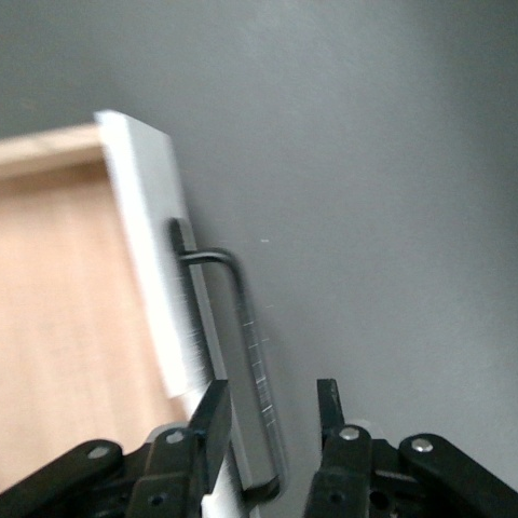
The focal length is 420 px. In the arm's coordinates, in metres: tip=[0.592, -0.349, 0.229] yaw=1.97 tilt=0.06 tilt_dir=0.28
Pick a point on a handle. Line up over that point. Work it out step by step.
Handle: at (259, 493)
Where the gripper would land: (291, 291)
Error right in the image ≈ -0.015 m
Error up in the image ≈ -0.083 m
Image right, in the arm's axes = (cos(yaw), sin(yaw)) = (cos(1.97), sin(1.97)) = (-0.389, 0.921)
Image up, in the arm's axes = (-sin(yaw), cos(yaw)) = (-0.921, -0.389)
Move = error right * image right + error up * image up = -0.015 * (-0.389, 0.921) + (-0.083) * (-0.921, -0.389) = (0.082, 0.018) m
Goal = tip + move = (0.592, -0.349) + (0.082, 0.018) = (0.674, -0.331) m
Length of the move = sqrt(0.082^2 + 0.018^2) = 0.084 m
Lined up before moving (within 0.02 m)? 0.084 >= 0.02, so no
